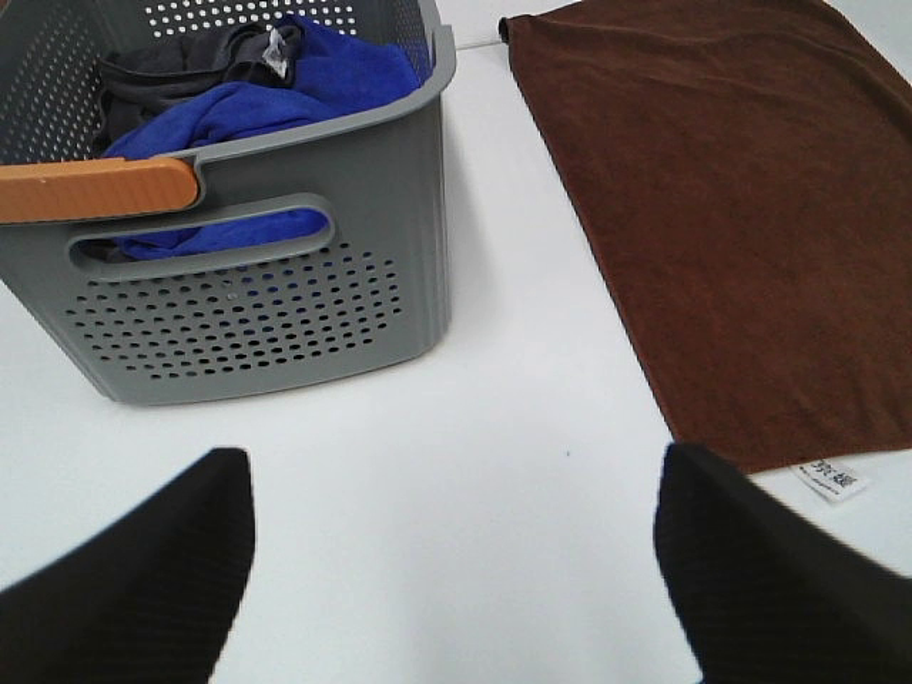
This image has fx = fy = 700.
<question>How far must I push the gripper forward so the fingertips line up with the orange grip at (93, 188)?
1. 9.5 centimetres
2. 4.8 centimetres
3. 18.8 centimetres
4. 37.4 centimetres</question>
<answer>3.</answer>
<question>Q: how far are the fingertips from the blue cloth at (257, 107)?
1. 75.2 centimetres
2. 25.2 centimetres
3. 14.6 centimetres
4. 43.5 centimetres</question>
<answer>4.</answer>
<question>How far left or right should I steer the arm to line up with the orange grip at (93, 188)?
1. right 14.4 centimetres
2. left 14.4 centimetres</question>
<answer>2.</answer>
